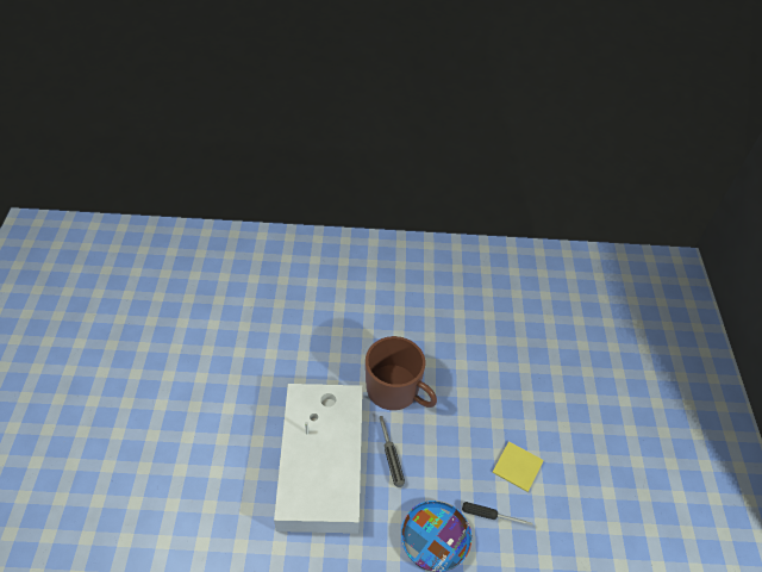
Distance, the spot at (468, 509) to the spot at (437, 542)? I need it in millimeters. Approx. 65 mm.
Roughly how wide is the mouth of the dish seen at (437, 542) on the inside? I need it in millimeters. Approx. 97 mm.
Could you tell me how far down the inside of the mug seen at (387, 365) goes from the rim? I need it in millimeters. Approx. 72 mm.
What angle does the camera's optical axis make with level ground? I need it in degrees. Approx. 51 degrees.
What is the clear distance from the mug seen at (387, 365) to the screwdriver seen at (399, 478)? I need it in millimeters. Approx. 17 mm.
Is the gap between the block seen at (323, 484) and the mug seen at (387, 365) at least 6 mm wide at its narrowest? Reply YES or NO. YES.
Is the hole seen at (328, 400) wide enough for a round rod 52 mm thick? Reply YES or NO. NO.
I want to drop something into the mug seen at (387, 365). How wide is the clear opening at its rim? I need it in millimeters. Approx. 85 mm.
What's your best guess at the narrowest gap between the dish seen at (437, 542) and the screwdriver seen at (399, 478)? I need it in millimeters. Approx. 38 mm.
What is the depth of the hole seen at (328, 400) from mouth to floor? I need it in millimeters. Approx. 17 mm.
